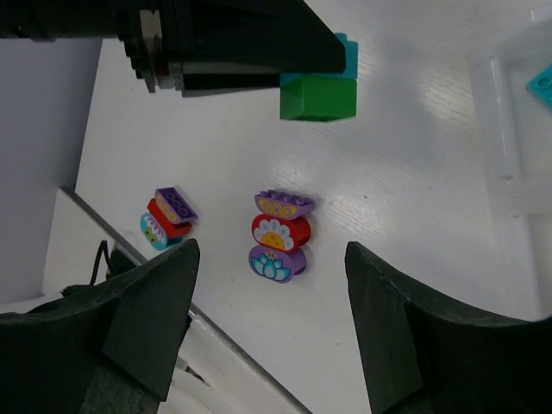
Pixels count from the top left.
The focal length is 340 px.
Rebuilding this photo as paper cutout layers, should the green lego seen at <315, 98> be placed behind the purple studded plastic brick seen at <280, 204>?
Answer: no
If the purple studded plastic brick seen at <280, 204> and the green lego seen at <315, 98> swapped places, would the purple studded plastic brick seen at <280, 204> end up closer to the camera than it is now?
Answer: yes
